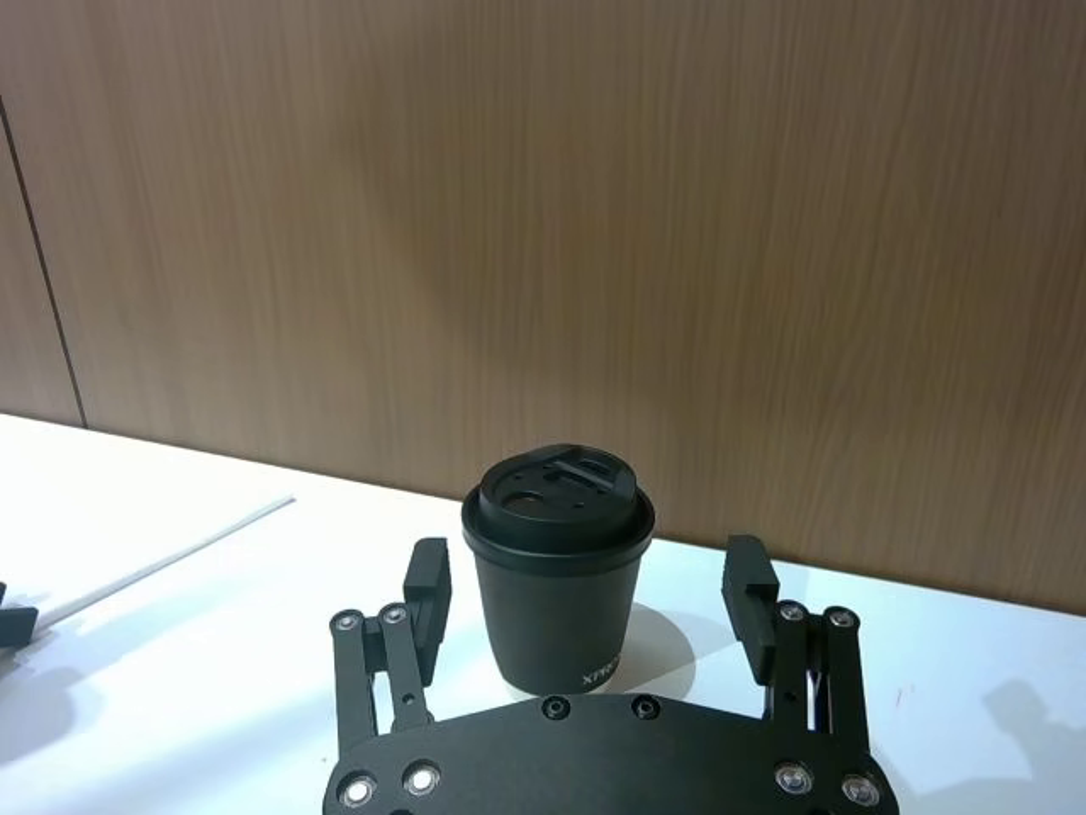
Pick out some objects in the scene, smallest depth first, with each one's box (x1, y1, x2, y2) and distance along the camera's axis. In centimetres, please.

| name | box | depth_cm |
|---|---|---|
| black coffee cup | [462, 445, 655, 694] | 27.4 |
| white stick | [34, 496, 295, 638] | 39.6 |

